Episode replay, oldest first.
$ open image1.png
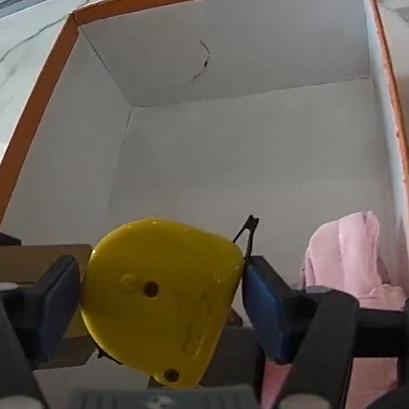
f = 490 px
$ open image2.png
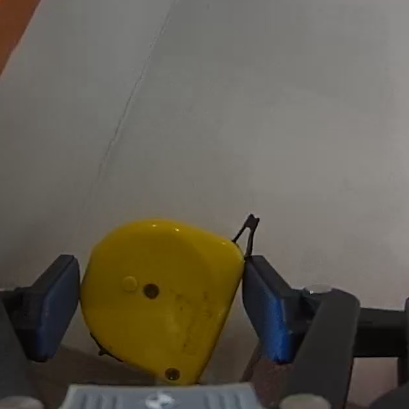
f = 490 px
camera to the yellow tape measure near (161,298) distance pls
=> The distance between the camera and the yellow tape measure near (161,298) comes out to 4.9 inches.
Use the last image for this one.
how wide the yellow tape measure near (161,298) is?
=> The real-world width of the yellow tape measure near (161,298) is close to 1.6 inches.
